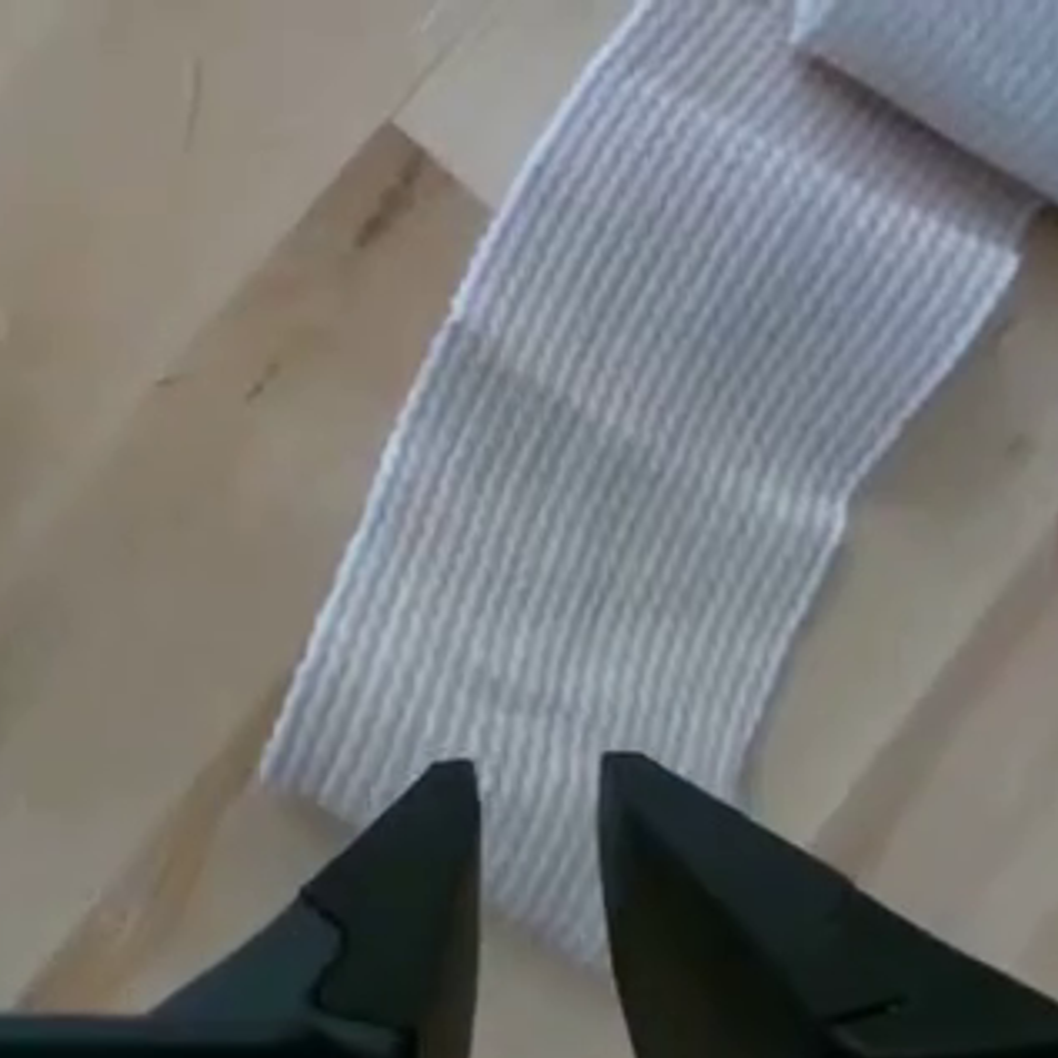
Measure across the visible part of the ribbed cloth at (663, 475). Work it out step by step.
True span: about 7.7 cm
Endpoints: (431, 350), (830, 566)
Span in pixels = sqrt((830 - 431)^2 + (566 - 350)^2) = 454 px
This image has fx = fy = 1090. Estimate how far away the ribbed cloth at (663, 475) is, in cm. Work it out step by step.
Depth = focal length * true span / span in pixels = 1090 * 7.7 / 454 = 18.5 cm
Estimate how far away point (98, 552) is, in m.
0.168
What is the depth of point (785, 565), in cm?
18.3
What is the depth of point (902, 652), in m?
0.186
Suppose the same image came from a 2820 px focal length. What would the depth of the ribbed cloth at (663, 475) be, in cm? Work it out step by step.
Depth = focal length * true span / span in pixels = 2820 * 7.7 / 454 = 47.8 cm
